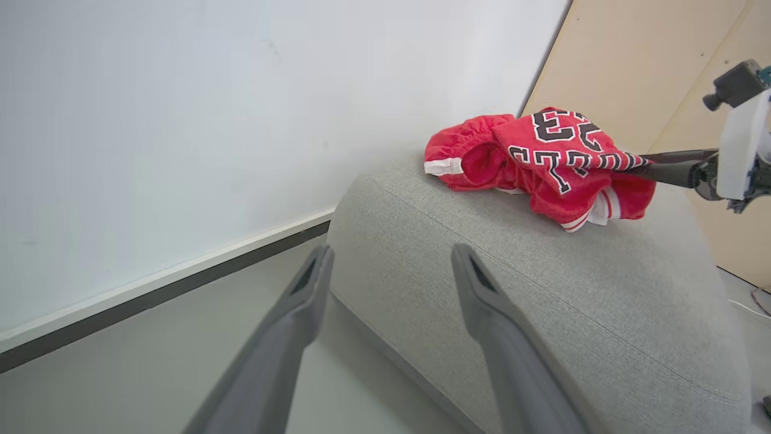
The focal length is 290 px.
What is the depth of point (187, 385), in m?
0.44
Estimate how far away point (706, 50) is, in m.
0.93
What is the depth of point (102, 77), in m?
0.33
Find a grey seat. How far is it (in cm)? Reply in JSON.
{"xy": [614, 287], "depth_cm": 31.3}
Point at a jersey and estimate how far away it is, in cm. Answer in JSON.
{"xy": [544, 155], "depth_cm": 32.1}
